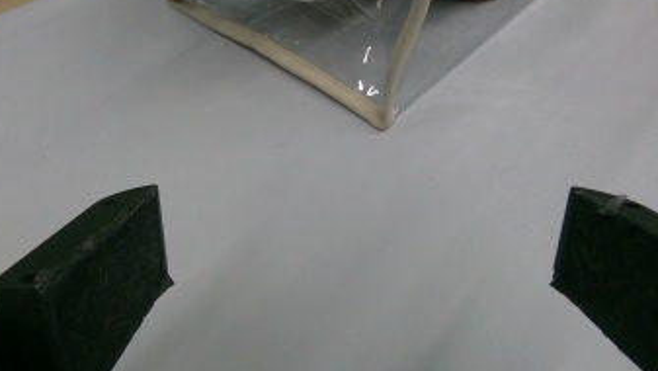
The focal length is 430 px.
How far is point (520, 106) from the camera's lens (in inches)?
9.92

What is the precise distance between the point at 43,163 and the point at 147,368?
13.3 centimetres

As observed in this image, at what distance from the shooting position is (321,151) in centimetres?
23.1

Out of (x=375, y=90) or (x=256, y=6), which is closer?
(x=375, y=90)

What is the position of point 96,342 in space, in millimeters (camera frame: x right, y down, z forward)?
(-38, 25, 68)

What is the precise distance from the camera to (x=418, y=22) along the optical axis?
0.206m

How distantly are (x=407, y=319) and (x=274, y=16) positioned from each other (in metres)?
0.233

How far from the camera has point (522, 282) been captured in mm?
187

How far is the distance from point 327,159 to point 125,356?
0.129 meters

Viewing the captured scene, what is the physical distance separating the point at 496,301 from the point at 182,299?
5.26 inches

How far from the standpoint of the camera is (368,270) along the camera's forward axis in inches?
7.49

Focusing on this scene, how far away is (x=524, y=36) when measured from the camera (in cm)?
29.3

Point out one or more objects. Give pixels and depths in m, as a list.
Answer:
- bag (338, 28): 0.299 m

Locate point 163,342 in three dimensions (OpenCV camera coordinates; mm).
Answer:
(-67, 63, 170)

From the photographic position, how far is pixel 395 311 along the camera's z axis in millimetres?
179

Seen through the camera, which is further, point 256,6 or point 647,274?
point 256,6

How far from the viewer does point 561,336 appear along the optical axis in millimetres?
173

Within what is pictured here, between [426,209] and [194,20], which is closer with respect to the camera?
[426,209]
